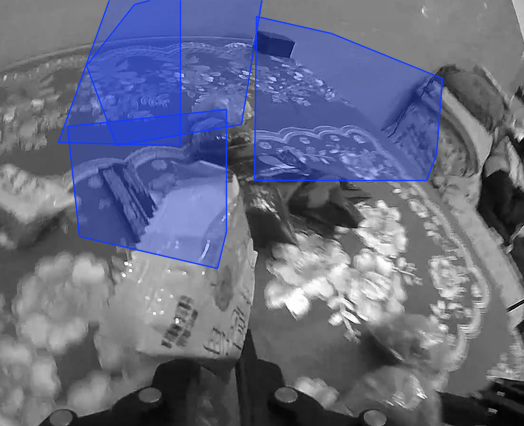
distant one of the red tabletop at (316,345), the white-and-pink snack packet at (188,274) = The red tabletop.
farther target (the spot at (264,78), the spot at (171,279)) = The spot at (264,78).
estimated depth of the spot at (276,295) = 171 mm.
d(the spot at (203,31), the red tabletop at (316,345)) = 548 mm.
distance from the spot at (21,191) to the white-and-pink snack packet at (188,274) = 149 mm.
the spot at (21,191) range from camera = 135 mm.
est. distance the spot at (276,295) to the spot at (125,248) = 95 mm.
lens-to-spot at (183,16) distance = 427 mm.
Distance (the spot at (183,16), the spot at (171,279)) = 532 mm.
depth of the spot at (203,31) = 473 mm.
